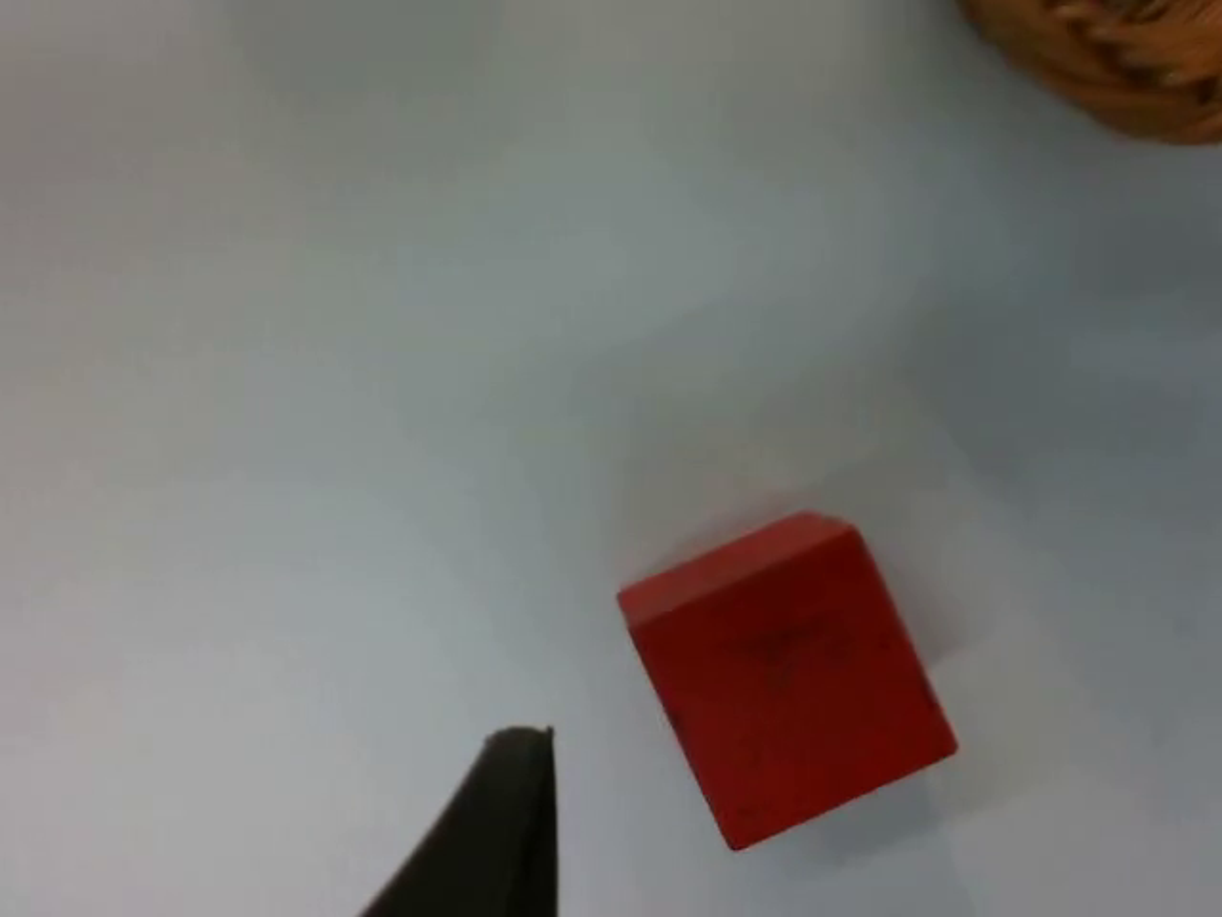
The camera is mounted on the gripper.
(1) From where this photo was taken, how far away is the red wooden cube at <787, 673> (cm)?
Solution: 22.0 centimeters or so.
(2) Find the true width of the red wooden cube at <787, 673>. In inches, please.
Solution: Probably around 1.9 inches.
